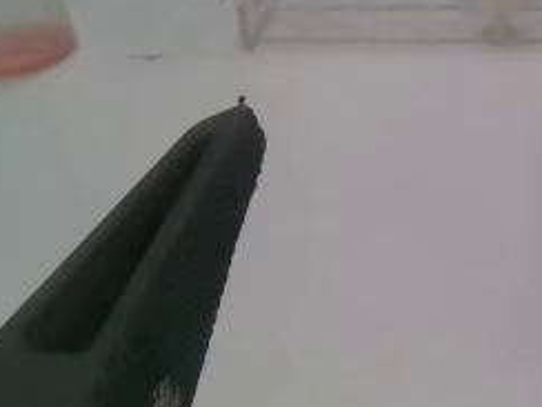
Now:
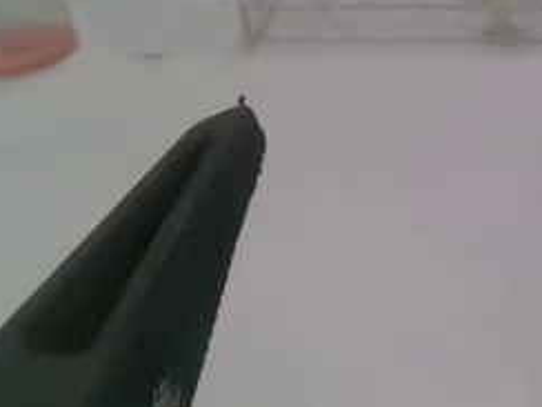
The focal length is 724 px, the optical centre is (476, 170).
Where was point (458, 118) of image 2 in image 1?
[456, 119]
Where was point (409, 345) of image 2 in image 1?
[407, 345]
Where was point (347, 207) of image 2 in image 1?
[345, 208]
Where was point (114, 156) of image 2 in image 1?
[112, 157]
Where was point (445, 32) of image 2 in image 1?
[442, 32]
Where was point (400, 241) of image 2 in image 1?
[398, 241]
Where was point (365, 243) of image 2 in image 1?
[363, 243]
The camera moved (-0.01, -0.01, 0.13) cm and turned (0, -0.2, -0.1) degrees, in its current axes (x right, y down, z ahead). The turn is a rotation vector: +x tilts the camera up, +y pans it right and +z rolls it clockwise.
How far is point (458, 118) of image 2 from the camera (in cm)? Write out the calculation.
Match in image 1: (456, 119)
Lens distortion: small
Without the rotation = (456, 119) rotated by (0, 0.2, 0.1) degrees = (459, 119)
Disparity in x = 459 - 458 = 1 px, too small to triangulate
Depth by eye ≈ 42.4 cm
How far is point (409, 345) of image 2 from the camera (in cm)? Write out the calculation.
Match in image 1: (407, 345)
Lens distortion: small
Without the rotation = (407, 345) rotated by (0, 0.2, 0.1) degrees = (409, 345)
Disparity in x = 409 - 409 = 0 px, too small to triangulate
Depth by eye ≈ 30.3 cm
